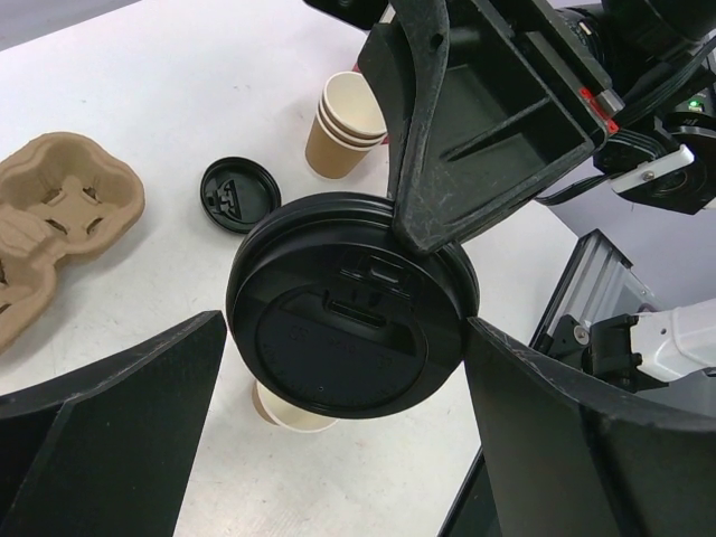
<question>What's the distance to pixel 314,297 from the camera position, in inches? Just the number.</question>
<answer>5.5</answer>
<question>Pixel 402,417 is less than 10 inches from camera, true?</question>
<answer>no</answer>
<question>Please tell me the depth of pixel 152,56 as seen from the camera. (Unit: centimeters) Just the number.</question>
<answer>54.4</answer>
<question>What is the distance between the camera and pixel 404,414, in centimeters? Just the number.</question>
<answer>50.1</answer>
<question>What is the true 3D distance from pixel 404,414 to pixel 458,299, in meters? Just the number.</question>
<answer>0.393</answer>
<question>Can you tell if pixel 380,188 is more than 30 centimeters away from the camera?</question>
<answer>yes</answer>
